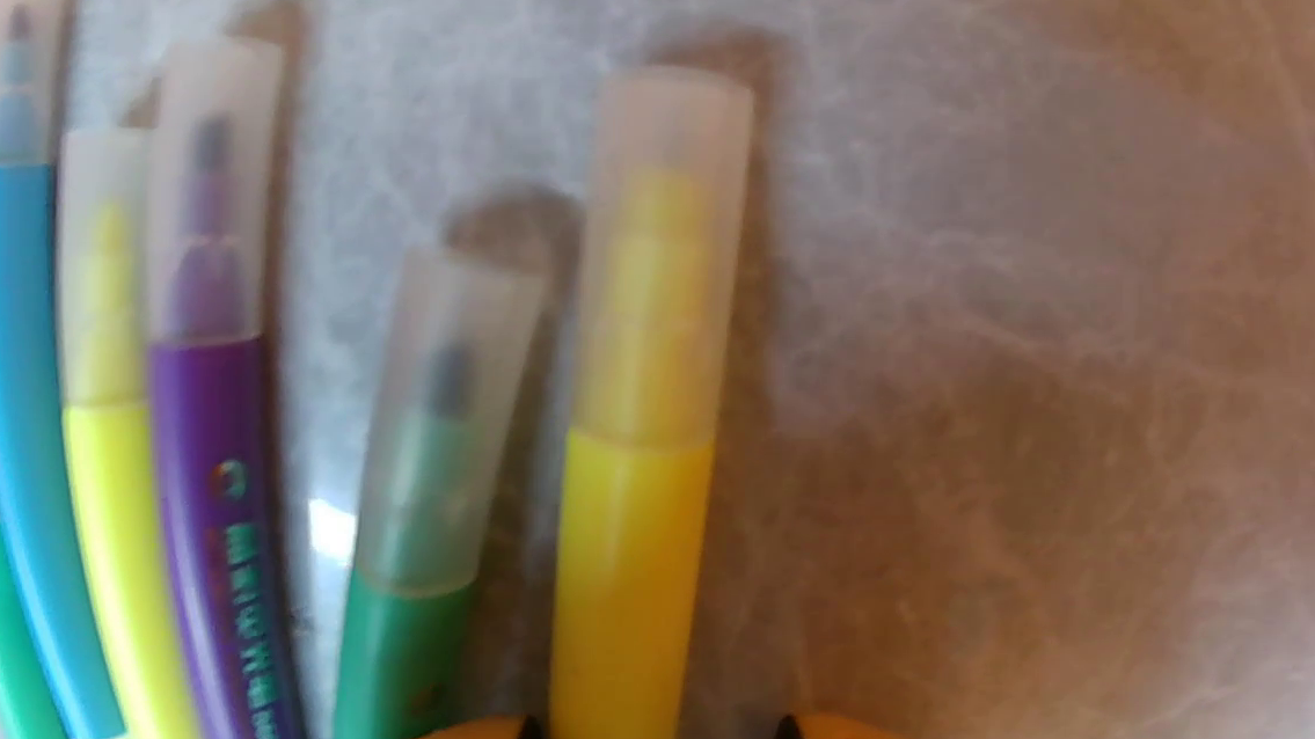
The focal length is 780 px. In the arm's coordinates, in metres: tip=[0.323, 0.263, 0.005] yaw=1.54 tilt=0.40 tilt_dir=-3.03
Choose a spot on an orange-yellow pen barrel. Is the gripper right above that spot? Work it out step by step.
Orange-yellow pen barrel: at (628, 580)
Going straight down, the gripper lands at: (657, 722)
Gap right in the image ≈ -0.002 m
Gap up in the image ≈ 0.025 m
Image right, in the arm's axes = (cos(yaw), sin(yaw)) = (cos(1.54), sin(1.54)) = (0.031, 1.000)
Image up, in the arm's axes = (-sin(yaw), cos(yaw)) = (-1.000, 0.031)
Move = gap right * image right + gap up * image up = -0.002 * (0.031, 1.000) + 0.025 * (-1.000, 0.031) = (-0.025, -0.001) m
Goal = tip + move = (0.323, 0.263) + (-0.025, -0.001) = (0.298, 0.262) m
Distance to move = sqrt((-0.025)^2 + (-0.001)^2) = 0.025 m
Lined up (within 0.02 m)? 0.025 >= 0.02, so no
